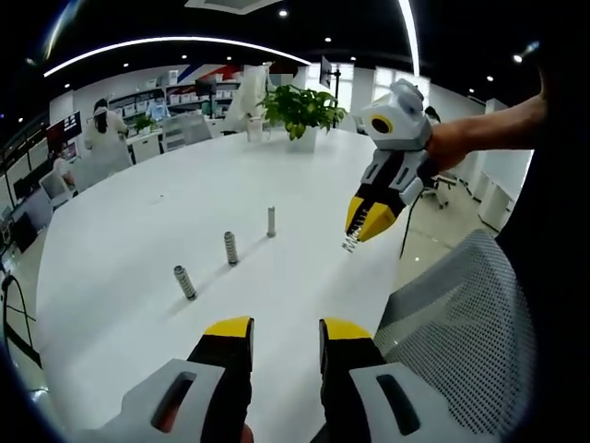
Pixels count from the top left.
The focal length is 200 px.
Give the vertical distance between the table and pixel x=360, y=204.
121 mm
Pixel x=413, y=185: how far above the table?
164 mm
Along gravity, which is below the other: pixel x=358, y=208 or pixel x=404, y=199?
pixel x=358, y=208
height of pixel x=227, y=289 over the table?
0 mm
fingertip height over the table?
108 mm
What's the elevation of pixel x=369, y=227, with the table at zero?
114 mm
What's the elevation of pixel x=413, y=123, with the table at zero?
230 mm
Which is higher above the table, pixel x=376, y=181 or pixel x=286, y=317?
pixel x=376, y=181
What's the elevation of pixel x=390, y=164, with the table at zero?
168 mm
